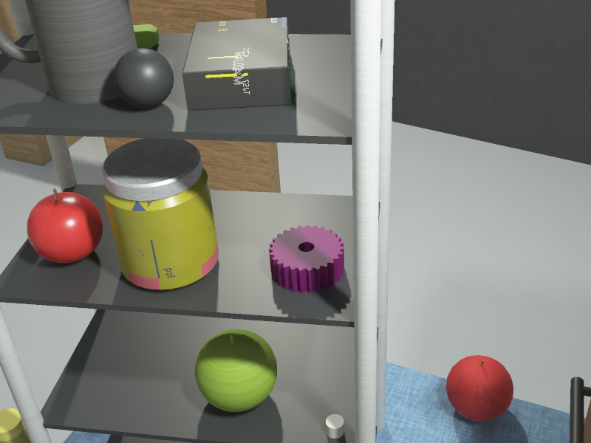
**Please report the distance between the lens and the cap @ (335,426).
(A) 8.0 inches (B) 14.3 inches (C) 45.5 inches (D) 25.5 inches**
(D) 25.5 inches

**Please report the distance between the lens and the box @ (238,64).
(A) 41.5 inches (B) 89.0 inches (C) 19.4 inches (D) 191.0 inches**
(C) 19.4 inches

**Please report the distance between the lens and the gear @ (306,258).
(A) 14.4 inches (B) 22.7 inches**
(B) 22.7 inches

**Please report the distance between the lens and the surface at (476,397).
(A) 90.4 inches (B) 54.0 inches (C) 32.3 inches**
(C) 32.3 inches

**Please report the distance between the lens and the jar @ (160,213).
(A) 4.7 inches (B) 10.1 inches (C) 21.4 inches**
(C) 21.4 inches

